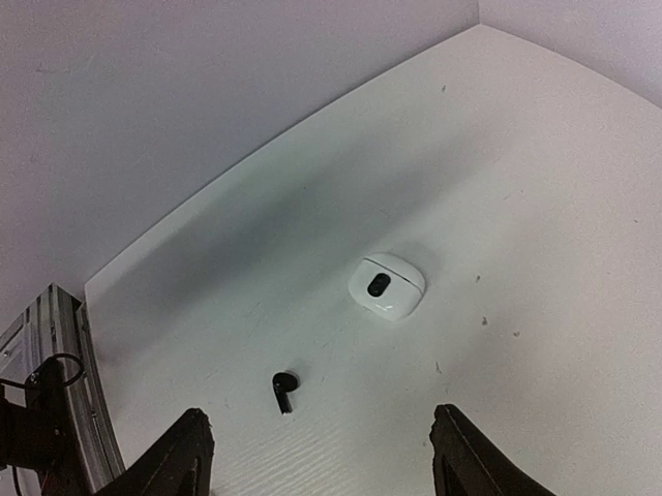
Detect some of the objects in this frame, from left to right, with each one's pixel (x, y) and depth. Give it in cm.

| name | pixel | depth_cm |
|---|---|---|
| black wireless earbud | [283, 383] | 25.1 |
| white earbud case | [385, 284] | 25.0 |

